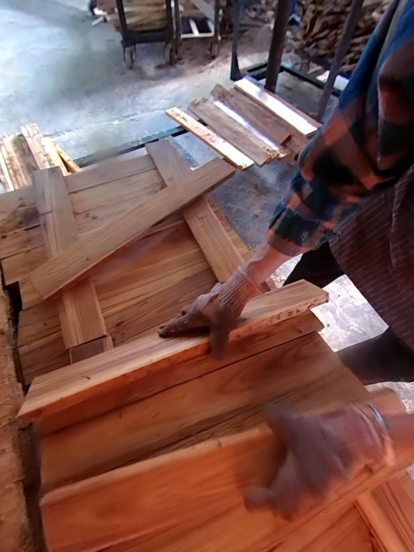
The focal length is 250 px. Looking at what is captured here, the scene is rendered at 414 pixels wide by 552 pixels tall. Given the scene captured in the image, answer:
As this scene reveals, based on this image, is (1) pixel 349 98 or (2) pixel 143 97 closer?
(1) pixel 349 98

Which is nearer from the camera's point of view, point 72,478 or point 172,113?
point 72,478

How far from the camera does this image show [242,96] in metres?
1.445

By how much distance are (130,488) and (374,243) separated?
570 millimetres

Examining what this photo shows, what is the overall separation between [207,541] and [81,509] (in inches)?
6.31

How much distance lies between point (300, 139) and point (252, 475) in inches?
53.93

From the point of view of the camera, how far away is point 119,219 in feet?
1.924

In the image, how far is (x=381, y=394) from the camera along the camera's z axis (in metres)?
0.351

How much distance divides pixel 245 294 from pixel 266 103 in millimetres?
1445

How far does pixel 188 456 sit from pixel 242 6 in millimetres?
2326

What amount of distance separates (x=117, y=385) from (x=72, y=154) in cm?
180.8

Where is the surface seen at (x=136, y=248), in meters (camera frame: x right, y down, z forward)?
(-0.160, -0.062, 0.572)

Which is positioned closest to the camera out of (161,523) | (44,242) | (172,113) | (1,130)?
(161,523)

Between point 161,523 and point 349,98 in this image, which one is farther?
point 161,523

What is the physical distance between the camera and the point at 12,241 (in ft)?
1.902

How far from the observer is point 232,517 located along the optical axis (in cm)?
32.6

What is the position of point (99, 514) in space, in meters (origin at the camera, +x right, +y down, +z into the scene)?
(-0.127, 0.282, 0.298)

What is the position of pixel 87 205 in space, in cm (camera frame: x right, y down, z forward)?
(-30.3, -17.9, 63.9)

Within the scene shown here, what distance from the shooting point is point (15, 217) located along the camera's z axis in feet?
2.015

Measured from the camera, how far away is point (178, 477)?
1.020 feet

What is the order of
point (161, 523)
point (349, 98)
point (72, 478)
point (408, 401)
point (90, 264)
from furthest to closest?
1. point (408, 401)
2. point (90, 264)
3. point (72, 478)
4. point (161, 523)
5. point (349, 98)

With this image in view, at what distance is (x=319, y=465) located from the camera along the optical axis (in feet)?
0.895

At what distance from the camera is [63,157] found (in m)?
1.075
